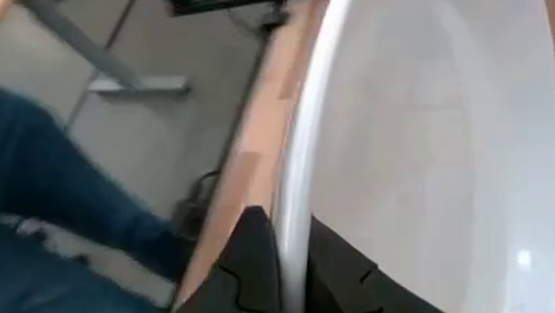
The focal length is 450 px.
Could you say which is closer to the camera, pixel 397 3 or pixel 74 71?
pixel 397 3

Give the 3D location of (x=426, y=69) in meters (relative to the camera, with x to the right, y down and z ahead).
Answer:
(0.055, -0.032, 0.169)

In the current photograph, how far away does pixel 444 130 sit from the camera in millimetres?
180

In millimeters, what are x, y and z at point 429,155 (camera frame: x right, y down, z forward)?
(57, 0, 174)

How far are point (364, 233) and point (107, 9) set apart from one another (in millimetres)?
3174

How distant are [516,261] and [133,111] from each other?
2.20 m

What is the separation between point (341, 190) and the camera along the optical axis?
0.462 ft

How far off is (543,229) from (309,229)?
161 millimetres

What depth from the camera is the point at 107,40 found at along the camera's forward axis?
2.71 m

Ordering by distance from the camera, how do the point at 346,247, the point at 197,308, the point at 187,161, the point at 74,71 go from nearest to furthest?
1. the point at 197,308
2. the point at 346,247
3. the point at 187,161
4. the point at 74,71

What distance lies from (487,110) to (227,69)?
188.9cm

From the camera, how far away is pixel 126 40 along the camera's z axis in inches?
102.41

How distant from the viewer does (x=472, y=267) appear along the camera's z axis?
193 millimetres

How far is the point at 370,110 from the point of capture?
14.8 cm

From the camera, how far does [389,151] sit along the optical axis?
157 millimetres

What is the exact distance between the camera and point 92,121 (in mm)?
2361

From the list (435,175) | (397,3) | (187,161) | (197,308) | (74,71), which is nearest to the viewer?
(197,308)

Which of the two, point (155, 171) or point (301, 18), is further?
point (155, 171)

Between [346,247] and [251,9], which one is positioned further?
[251,9]

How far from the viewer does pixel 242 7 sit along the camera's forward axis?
86.3cm

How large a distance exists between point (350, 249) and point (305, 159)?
0.02 meters

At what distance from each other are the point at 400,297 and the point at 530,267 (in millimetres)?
165

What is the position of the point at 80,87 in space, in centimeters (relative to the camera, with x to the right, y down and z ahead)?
(-112.2, -39.1, 248.2)
